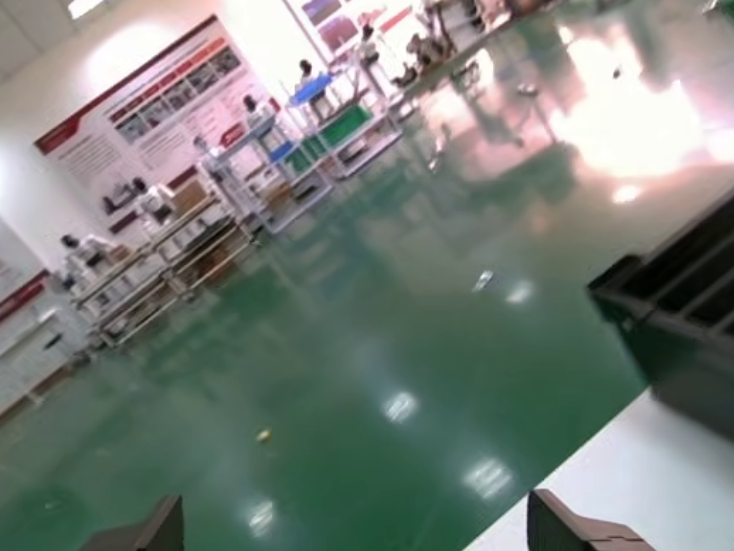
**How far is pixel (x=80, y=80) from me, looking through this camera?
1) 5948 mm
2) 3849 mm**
1) 5948 mm

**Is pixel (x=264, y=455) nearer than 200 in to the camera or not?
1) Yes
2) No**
1) Yes

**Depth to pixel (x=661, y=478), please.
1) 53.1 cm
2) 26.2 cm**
1) 53.1 cm

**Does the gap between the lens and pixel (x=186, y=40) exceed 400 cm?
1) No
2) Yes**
2) Yes

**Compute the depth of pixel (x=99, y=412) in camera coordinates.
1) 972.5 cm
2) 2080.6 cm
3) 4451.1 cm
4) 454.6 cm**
4) 454.6 cm

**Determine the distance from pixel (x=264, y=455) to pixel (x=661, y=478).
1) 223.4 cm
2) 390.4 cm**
1) 223.4 cm

